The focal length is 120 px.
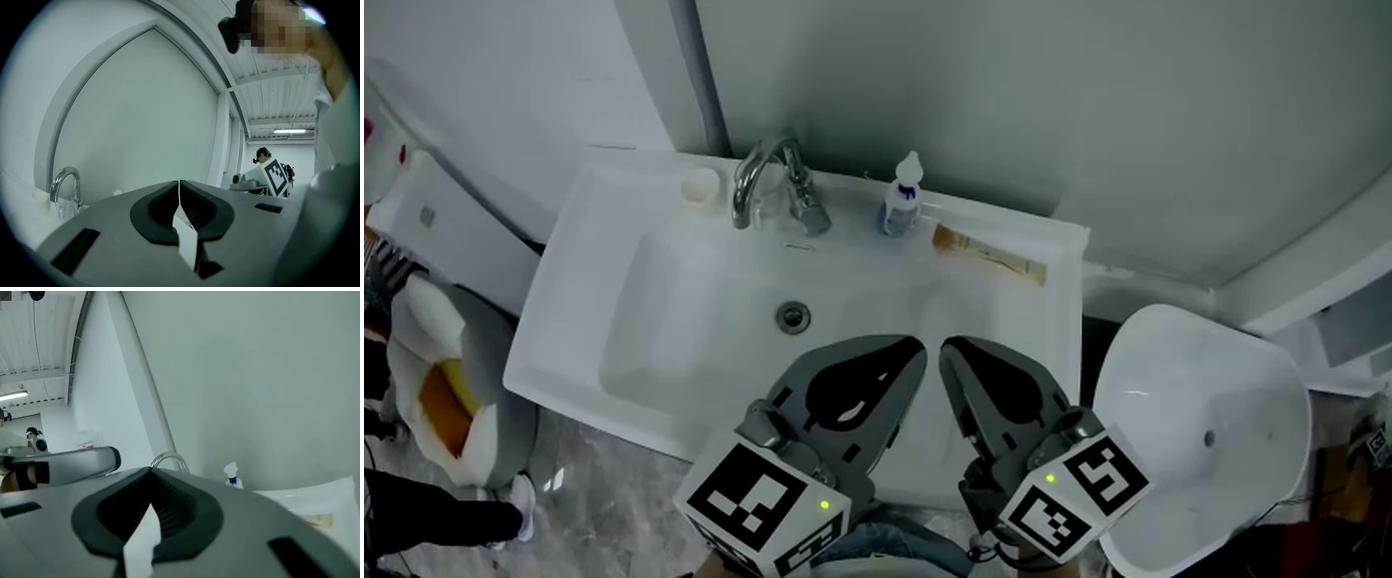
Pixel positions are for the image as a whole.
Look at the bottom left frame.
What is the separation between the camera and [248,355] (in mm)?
368

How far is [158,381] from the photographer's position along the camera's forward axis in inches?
26.24

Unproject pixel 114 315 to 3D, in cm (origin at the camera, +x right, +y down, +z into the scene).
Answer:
(-42.9, -81.8, 53.4)

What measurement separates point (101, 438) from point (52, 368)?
75.75 inches

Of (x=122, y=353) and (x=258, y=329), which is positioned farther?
(x=122, y=353)

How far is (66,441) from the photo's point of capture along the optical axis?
8.837 ft

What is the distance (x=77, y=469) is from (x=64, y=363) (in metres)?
2.706

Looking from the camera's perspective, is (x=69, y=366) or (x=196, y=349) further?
(x=69, y=366)

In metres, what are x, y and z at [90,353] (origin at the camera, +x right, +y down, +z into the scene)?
(-0.891, -0.793, 0.879)

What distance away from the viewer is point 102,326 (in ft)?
2.003

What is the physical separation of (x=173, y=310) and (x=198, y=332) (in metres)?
0.214

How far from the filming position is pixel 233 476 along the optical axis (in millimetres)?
344

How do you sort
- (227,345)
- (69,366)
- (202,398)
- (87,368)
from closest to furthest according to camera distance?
(227,345) < (202,398) < (87,368) < (69,366)

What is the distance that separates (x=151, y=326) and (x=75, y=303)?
3.548 ft

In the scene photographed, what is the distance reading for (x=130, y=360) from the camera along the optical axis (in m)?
0.605

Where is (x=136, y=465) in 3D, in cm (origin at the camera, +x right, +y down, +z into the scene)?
(-29.1, 22.3, 82.6)

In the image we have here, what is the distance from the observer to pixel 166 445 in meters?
0.723

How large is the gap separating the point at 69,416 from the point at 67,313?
304.6cm

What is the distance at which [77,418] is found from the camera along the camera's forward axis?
7.118ft

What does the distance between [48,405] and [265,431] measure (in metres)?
4.524

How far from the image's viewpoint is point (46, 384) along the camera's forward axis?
166.5 cm

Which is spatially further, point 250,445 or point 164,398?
point 164,398

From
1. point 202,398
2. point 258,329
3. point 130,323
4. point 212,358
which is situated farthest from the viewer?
point 130,323
